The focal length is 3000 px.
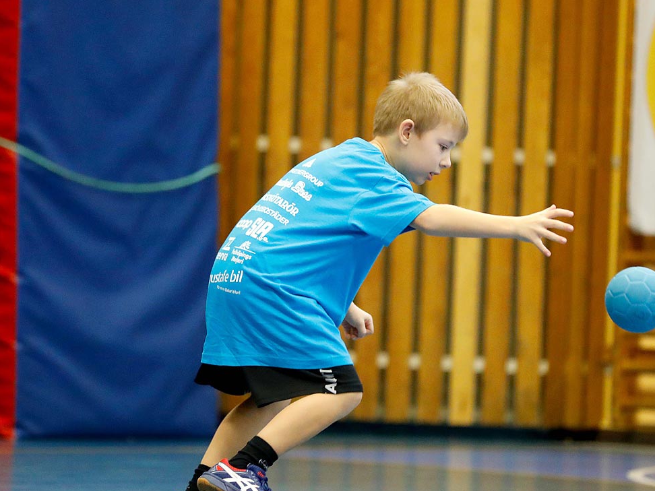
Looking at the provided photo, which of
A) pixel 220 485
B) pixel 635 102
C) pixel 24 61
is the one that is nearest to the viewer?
pixel 220 485

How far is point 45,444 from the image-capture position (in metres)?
14.9

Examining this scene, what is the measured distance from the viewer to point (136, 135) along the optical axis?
1605 cm

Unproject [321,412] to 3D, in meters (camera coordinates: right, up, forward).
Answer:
(-0.02, -0.48, 8.64)

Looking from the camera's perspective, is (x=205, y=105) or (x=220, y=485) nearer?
(x=220, y=485)

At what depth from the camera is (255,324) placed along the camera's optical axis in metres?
8.71

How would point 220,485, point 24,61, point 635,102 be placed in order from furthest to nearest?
point 635,102 → point 24,61 → point 220,485

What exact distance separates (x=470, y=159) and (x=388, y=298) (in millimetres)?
951

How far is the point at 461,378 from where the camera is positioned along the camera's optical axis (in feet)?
57.8

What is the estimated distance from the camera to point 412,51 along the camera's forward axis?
57.6 ft

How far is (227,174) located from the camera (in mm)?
17469

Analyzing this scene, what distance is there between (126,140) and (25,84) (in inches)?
31.2

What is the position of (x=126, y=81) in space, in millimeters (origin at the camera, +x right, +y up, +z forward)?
(-1073, 874, 15997)

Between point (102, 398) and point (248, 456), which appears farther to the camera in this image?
point (102, 398)

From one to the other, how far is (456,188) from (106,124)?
2557 mm

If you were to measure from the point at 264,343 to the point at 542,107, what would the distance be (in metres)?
9.32

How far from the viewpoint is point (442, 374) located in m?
17.7

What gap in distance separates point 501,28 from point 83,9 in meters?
3.07

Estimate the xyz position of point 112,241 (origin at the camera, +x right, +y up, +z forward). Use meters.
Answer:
(-1.14, 0.02, 15.91)

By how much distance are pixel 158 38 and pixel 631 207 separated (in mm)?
3504

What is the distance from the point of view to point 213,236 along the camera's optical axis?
53.9ft

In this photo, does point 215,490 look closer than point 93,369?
Yes

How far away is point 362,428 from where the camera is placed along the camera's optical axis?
703 inches
